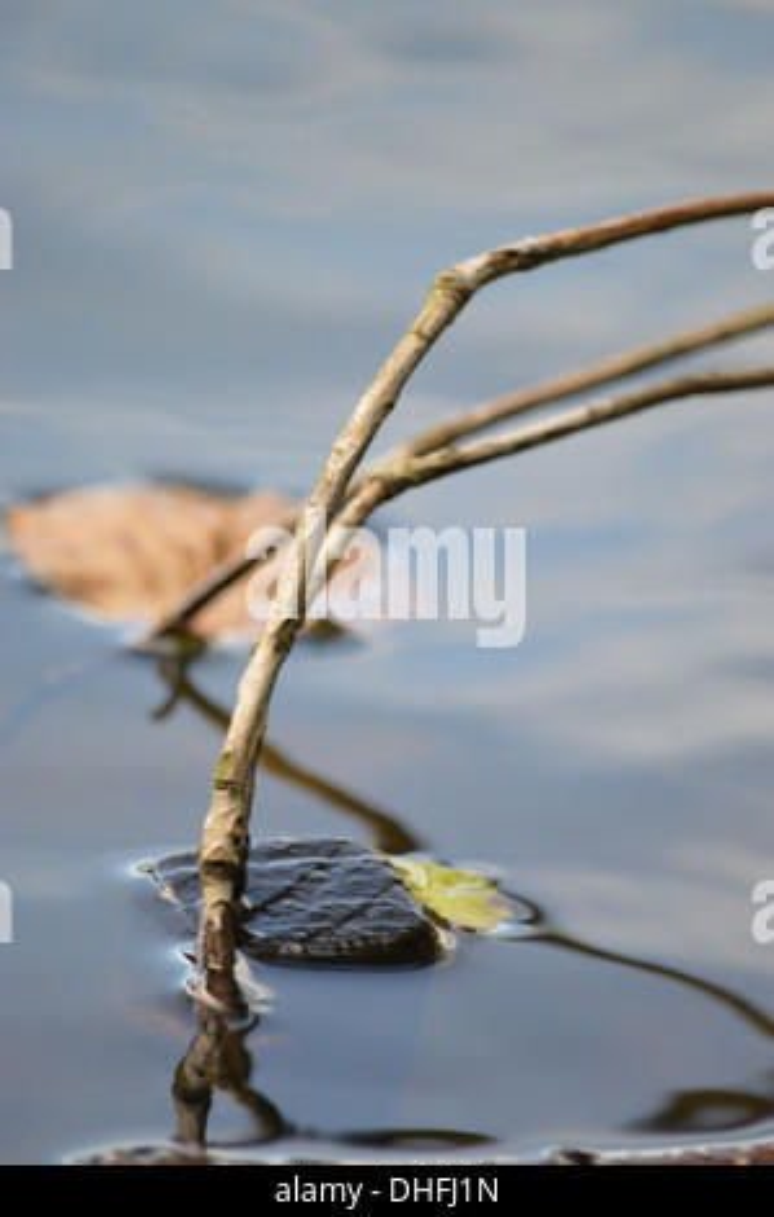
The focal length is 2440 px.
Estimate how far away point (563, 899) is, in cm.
47.4
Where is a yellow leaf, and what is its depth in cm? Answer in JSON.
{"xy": [454, 894], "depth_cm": 47.1}
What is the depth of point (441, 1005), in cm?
43.0
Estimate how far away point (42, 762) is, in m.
0.52
